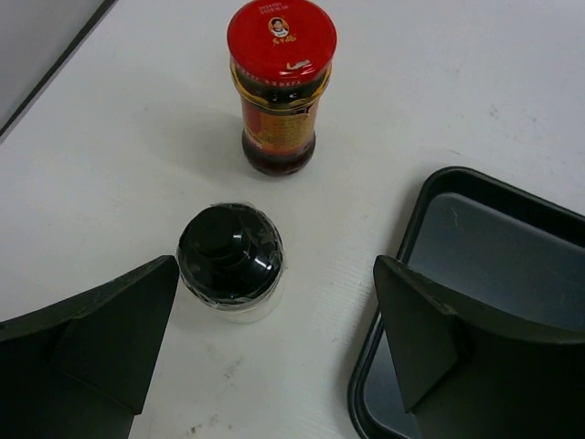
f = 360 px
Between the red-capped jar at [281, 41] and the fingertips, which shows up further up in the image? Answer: the red-capped jar at [281, 41]
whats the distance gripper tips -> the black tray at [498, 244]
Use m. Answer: 0.256
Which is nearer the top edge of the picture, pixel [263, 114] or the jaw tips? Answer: pixel [263, 114]
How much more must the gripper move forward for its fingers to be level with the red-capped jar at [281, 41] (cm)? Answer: 13.2
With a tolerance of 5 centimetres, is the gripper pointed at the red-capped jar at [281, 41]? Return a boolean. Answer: true
